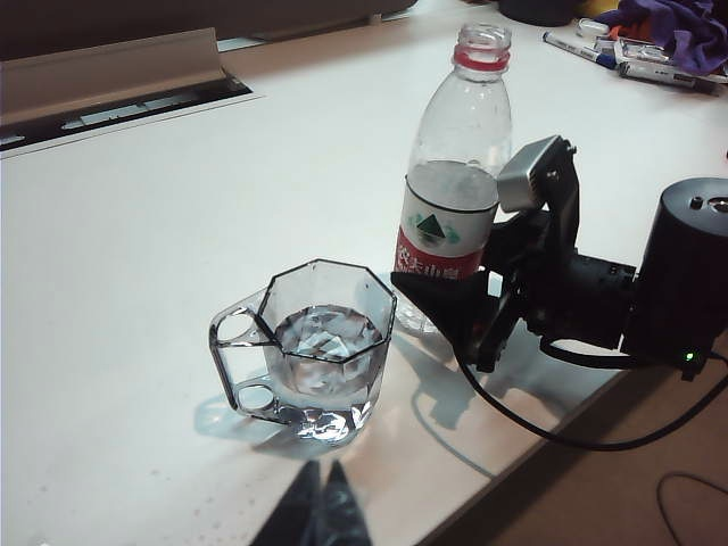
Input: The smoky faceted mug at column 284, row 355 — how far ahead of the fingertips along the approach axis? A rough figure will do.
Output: 15 cm in the pointing direction.
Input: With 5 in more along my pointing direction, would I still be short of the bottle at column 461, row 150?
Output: Yes
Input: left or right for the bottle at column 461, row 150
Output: Going by the photo, right.
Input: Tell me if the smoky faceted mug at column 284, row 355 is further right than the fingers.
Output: No
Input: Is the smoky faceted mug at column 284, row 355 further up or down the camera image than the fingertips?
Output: The smoky faceted mug at column 284, row 355 is further up in the camera image.
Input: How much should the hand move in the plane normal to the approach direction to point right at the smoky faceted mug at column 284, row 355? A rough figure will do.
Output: Go 4 cm left and 9 cm down.
